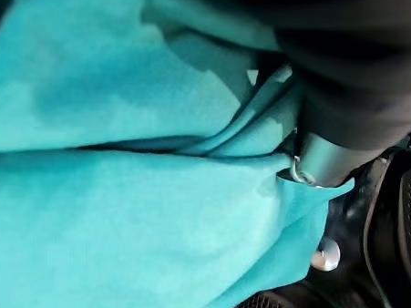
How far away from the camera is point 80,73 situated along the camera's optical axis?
69mm

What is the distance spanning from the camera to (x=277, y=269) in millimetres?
122

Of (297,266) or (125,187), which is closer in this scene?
(125,187)

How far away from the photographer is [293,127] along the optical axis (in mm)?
84

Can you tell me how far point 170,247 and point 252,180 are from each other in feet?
0.099

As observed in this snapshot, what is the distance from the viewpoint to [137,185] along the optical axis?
70 millimetres

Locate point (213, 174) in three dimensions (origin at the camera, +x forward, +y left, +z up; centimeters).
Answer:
(7.6, -0.2, -0.5)

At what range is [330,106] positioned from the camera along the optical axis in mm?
72

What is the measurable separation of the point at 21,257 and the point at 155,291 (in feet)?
0.123

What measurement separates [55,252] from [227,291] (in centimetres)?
6.9

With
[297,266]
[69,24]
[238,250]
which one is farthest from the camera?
[297,266]

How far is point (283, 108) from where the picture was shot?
0.080 m

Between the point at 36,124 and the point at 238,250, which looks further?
the point at 238,250

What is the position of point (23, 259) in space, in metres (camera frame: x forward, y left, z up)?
(0.072, 0.046, -0.027)

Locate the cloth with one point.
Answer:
[81,195]

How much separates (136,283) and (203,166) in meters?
0.040

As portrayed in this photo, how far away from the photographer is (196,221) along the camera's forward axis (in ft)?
0.261

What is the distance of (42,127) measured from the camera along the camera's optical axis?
68 mm
